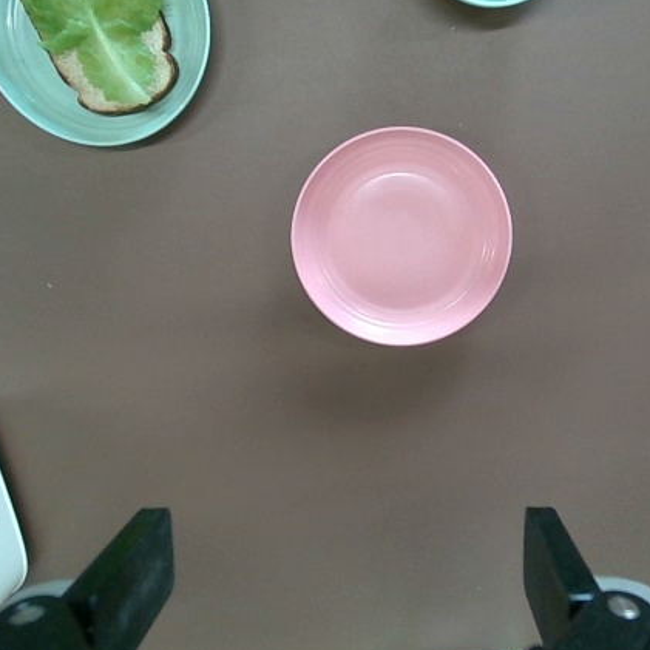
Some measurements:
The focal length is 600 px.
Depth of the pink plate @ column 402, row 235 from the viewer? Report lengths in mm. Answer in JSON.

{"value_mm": 558}

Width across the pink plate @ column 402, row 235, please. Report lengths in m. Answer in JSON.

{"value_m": 0.197}

